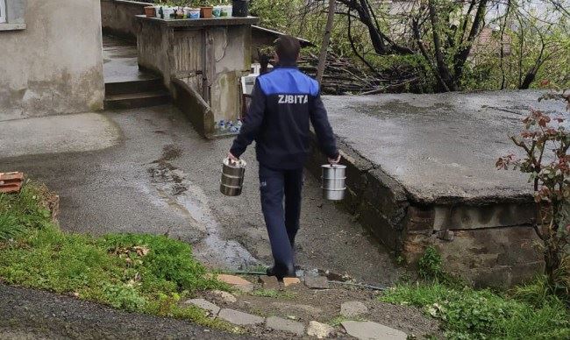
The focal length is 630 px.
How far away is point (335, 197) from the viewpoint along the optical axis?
5.52 m

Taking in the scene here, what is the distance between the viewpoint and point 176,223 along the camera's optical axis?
645cm

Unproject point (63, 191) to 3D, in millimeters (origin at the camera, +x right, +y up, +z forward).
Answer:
(-2491, -242, 7059)

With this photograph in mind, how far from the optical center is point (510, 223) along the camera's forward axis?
236 inches

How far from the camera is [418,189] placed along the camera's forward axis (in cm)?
580

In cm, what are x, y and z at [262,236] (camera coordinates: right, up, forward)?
(-23, -68, 640)

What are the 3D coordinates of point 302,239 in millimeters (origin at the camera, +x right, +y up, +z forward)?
(184, -713, 6422)

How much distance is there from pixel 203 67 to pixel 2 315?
8.60 meters

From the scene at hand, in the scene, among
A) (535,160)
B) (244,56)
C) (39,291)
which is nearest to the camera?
(39,291)

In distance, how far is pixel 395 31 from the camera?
13.9 meters

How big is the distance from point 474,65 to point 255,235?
8983mm

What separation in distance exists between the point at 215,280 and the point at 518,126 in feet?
17.0

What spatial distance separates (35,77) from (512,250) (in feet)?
24.3

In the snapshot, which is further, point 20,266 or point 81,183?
point 81,183

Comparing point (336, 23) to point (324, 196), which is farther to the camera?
point (336, 23)

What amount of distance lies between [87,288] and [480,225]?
3.65 meters

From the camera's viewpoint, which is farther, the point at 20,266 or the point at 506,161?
the point at 506,161

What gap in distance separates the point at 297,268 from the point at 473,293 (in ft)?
5.47

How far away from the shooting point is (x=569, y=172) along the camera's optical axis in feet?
15.7

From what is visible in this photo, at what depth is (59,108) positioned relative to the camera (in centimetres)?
1005

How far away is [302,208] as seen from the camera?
7152 millimetres

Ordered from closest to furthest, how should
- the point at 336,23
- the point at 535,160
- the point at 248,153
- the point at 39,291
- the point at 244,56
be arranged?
1. the point at 39,291
2. the point at 535,160
3. the point at 248,153
4. the point at 244,56
5. the point at 336,23

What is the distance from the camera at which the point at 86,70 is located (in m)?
10.1
